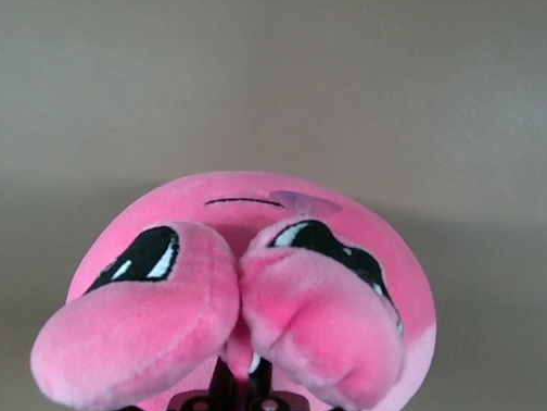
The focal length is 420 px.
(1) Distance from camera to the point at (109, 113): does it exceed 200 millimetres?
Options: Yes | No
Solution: Yes
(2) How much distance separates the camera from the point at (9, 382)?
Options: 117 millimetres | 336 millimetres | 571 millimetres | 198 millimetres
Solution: 336 millimetres
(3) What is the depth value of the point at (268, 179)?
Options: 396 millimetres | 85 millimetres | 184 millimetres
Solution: 184 millimetres
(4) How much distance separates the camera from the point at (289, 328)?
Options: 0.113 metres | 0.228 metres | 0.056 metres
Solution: 0.113 metres
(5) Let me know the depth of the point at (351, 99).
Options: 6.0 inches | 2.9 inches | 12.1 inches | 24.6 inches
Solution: 12.1 inches
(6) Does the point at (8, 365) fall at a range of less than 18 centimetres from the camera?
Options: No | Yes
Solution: No
